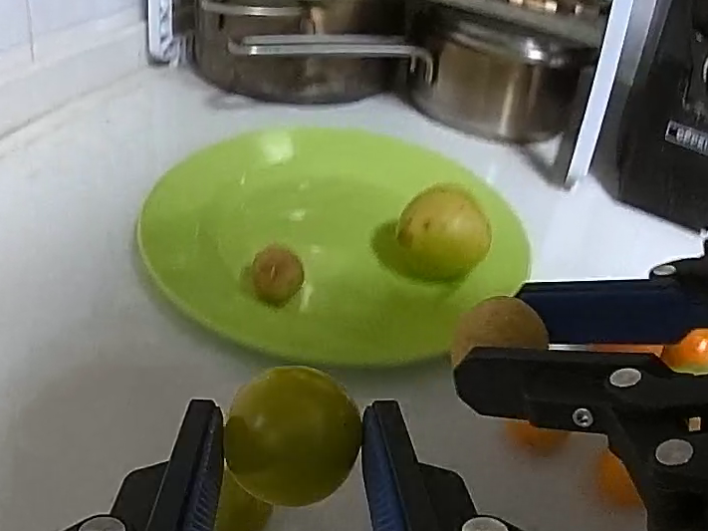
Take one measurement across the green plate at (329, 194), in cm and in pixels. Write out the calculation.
Actual span ~ 21.6 cm
Edges: (138, 239), (529, 254)
Span in the image = sqrt((529 - 138)**2 + (254 - 239)**2) = 391 px
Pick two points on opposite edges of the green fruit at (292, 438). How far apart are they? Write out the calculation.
Actual span ~ 2.9 cm
Edges: (292, 367), (292, 506)
Span in the image = 506 - 367 = 139 px
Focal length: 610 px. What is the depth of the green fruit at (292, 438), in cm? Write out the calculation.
Distance = focal length * actual span / span in the image = 610 * 2.9 / 139 = 12.7 cm
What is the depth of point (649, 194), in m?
0.403
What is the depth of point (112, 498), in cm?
21.9
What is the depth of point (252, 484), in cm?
11.8
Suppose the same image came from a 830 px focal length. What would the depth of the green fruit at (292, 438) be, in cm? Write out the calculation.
Distance = focal length * actual span / span in the image = 830 * 2.9 / 139 = 17.3 cm
